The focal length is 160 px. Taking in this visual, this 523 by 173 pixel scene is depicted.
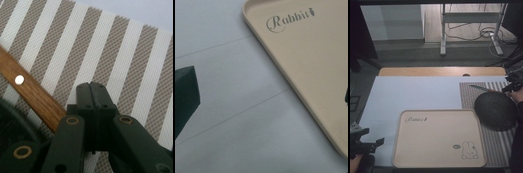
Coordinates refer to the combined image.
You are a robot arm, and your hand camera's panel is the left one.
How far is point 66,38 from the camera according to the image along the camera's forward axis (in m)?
0.120

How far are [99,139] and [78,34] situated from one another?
80 millimetres

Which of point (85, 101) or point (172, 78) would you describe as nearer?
point (85, 101)

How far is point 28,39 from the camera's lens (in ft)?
0.389

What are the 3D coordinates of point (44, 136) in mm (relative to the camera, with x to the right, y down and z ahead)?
(-28, 33, 103)

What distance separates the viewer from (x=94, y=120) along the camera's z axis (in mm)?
76

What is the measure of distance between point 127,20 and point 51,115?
9.5 centimetres

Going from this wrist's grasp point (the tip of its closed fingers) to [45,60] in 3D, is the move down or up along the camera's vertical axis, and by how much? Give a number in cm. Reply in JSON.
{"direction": "up", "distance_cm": 2.6}

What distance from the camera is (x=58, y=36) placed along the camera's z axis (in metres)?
0.120

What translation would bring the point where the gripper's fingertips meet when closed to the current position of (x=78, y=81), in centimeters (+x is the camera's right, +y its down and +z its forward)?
(-0.6, -1.0, 0.1)

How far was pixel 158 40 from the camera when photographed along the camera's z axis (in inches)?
4.84

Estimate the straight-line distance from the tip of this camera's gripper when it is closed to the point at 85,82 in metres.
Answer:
0.009

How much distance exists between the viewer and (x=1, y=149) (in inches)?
3.49

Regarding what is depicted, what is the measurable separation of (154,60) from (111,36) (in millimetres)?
36

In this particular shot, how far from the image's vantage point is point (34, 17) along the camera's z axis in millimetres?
122

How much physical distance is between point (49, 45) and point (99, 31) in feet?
0.131

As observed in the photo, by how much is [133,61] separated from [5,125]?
97 millimetres

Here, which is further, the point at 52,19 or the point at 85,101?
the point at 52,19

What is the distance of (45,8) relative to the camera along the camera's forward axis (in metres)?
0.124

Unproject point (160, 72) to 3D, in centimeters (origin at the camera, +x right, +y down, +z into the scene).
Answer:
(5.3, -1.0, 11.8)

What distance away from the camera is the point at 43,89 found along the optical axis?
8.6cm

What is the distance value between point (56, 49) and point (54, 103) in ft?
0.167

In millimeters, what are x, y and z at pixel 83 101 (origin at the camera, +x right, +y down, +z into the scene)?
(-2, 7, 79)

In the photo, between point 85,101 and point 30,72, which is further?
point 30,72

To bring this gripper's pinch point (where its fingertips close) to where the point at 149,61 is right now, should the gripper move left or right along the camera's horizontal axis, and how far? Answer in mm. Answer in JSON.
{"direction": "right", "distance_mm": 46}
